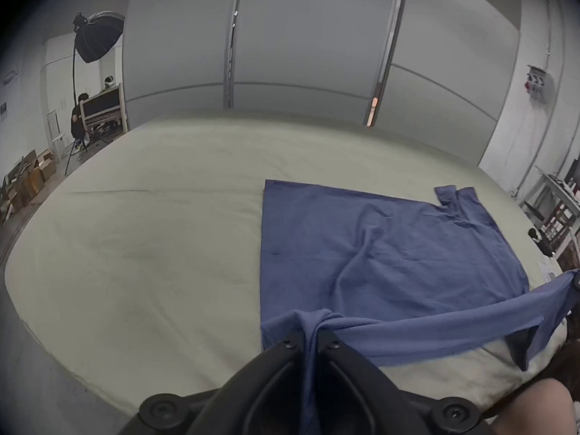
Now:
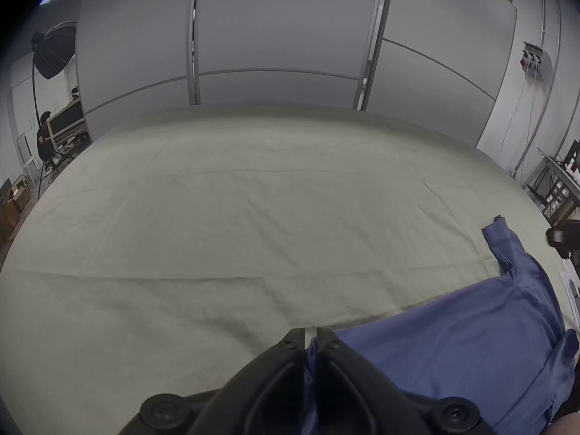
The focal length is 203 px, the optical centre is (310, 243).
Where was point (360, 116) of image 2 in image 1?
[363, 129]
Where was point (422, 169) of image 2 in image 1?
[402, 165]
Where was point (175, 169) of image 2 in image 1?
[225, 145]
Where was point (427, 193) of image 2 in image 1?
[400, 177]
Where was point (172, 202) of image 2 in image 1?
[224, 160]
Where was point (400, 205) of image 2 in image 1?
[375, 179]
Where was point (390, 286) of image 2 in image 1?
[356, 211]
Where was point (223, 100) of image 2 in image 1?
[252, 107]
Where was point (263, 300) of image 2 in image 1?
[278, 203]
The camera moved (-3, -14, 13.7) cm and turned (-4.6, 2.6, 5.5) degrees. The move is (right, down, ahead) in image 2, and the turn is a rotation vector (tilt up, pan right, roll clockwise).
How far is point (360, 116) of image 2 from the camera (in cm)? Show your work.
Match in image 1: (363, 129)
Lens distortion: too large to triangulate
Estimated depth: about 64.8 cm
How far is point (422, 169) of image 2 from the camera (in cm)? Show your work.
Match in image 1: (402, 165)
Lens distortion: too large to triangulate
Estimated depth: about 41.9 cm
